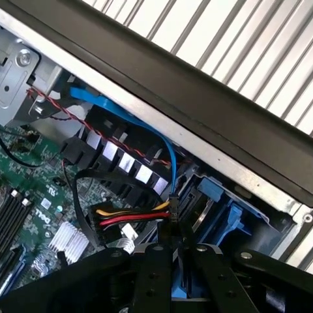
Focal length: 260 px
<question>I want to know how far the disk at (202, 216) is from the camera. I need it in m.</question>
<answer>0.186 meters</answer>
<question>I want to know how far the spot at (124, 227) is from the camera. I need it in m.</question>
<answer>0.273 meters</answer>
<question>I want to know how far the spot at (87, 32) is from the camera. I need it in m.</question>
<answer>0.179 meters</answer>
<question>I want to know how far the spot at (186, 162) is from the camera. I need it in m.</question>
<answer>0.231 meters</answer>
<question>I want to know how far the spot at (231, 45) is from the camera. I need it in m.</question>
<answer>0.328 meters</answer>
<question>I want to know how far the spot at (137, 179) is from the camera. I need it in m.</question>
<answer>0.250 meters</answer>
